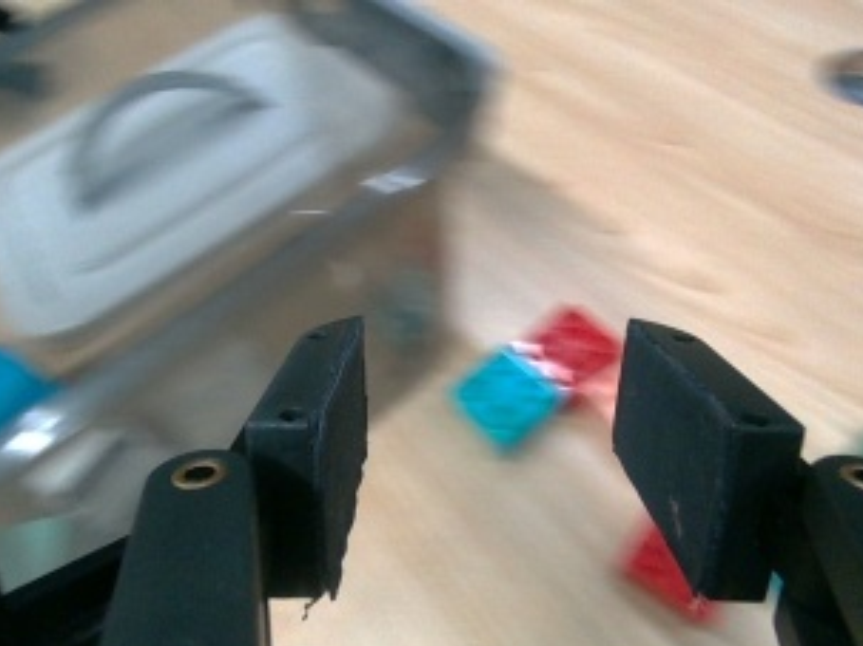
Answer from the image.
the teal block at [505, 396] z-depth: 24 cm
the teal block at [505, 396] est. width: 3 cm
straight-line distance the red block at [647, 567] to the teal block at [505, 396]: 8 cm
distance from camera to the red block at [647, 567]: 20 cm
